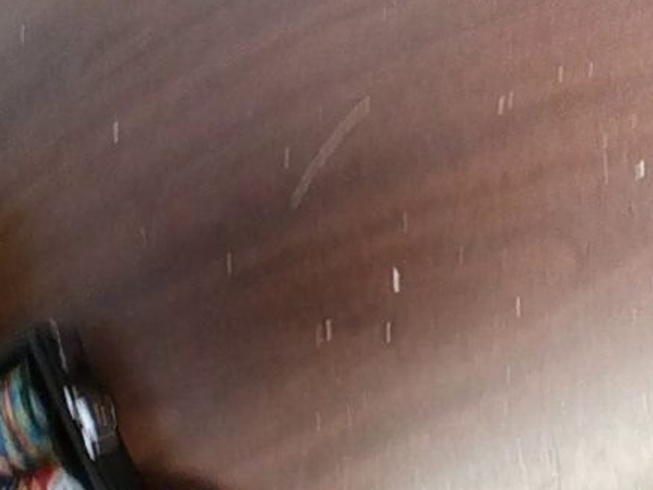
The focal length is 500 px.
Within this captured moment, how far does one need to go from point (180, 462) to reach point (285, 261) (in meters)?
0.104

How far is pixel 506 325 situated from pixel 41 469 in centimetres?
21.3

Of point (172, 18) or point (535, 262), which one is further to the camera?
point (172, 18)

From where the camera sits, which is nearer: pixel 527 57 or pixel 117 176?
pixel 527 57

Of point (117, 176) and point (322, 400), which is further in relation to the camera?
point (117, 176)

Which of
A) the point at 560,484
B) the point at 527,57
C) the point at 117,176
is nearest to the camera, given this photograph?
the point at 560,484

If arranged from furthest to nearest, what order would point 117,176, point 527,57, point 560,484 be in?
point 117,176
point 527,57
point 560,484

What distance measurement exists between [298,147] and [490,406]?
0.136 metres

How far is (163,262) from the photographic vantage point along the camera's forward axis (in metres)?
0.220

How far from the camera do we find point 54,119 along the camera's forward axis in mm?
239

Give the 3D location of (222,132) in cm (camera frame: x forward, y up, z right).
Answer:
(22.2, 5.1, -4.7)

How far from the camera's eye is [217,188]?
220 mm

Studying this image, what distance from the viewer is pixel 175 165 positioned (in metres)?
0.224

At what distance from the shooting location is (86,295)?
0.737 ft

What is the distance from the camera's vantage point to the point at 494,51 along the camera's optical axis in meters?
0.208

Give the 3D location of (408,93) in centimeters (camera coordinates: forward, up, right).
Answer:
(21.1, 6.6, 3.5)

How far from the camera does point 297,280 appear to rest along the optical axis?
21.0cm

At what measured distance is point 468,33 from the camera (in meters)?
0.210

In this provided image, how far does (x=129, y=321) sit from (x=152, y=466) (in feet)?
0.227

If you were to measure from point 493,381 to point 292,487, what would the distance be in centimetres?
9.8

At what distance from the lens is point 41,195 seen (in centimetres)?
23.5

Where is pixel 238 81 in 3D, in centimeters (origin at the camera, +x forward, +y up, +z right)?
(22.4, 7.6, -4.1)
